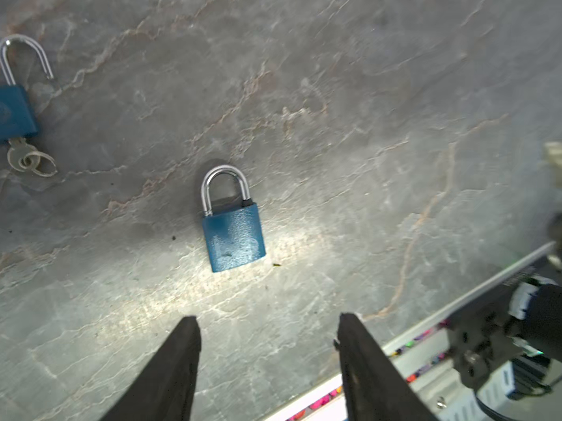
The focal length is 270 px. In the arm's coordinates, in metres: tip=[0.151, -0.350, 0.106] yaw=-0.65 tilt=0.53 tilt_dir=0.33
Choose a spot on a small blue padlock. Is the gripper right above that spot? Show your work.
Small blue padlock: pixel (234, 238)
Where the gripper would land: (222, 262)
Offset right in the picture ≈ 0.007 m
Offset up in the picture ≈ 0.014 m
Picture right, in the arm's axes = (cos(yaw), sin(yaw)) = (cos(-0.65), sin(-0.65)) = (0.796, -0.605)
Picture up, in the arm's axes = (-sin(yaw), cos(yaw)) = (0.605, 0.796)
Move = offset right * picture right + offset up * picture up = 0.007 * (0.796, -0.605) + 0.014 * (0.605, 0.796) = (0.014, 0.007) m
Goal = tip + move = (0.151, -0.350) + (0.014, 0.007) = (0.165, -0.343) m
Length of the move = sqrt(0.014^2 + 0.007^2) = 0.016 m
Lined up (within 0.02 m)? 0.016 < 0.02, so yes
